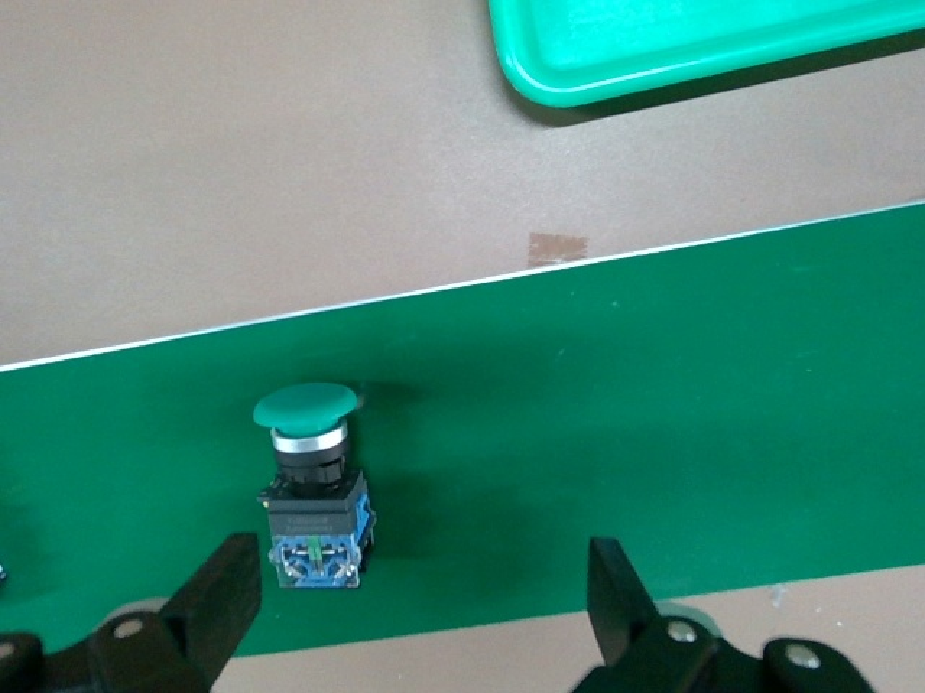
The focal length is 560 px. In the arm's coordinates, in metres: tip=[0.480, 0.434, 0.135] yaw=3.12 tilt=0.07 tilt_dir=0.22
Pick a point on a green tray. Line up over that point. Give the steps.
Green tray: at (567, 51)
Where the gripper would land: (449, 469)
Gap right in the picture ≈ 0.055 m
Gap up in the picture ≈ 0.187 m
Picture right, in the arm's axes = (cos(yaw), sin(yaw)) = (cos(3.12), sin(3.12)) = (-1.000, 0.022)
Picture up, in the arm's axes = (-sin(yaw), cos(yaw)) = (-0.022, -1.000)
Move = gap right × picture right + gap up × picture up = 0.055 × (-1.000, 0.022) + 0.187 × (-0.022, -1.000) = (-0.059, -0.186) m
Target = tip + move = (0.480, 0.434) + (-0.059, -0.186) = (0.421, 0.248) m
Distance to move = √((-0.059)² + (-0.186)²) = 0.195 m
Lined up before the move (within 0.02 m)? 0.195 ≥ 0.02, so no
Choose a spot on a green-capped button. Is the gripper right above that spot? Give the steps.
Green-capped button: at (307, 410)
Where the gripper would land: (449, 469)
Gap right in the picture ≈ -0.053 m
Gap up in the picture ≈ 0.030 m
Picture right, in the arm's axes = (cos(yaw), sin(yaw)) = (cos(3.12), sin(3.12)) = (-1.000, 0.022)
Picture up, in the arm's axes = (-sin(yaw), cos(yaw)) = (-0.022, -1.000)
Move = gap right × picture right + gap up × picture up = -0.053 × (-1.000, 0.022) + 0.030 × (-0.022, -1.000) = (0.052, -0.031) m
Target = tip + move = (0.480, 0.434) + (0.052, -0.031) = (0.532, 0.403) m
Distance to move = √(0.052² + (-0.031)²) = 0.061 m
Lined up (within 0.02 m)? 0.061 ≥ 0.02, so no
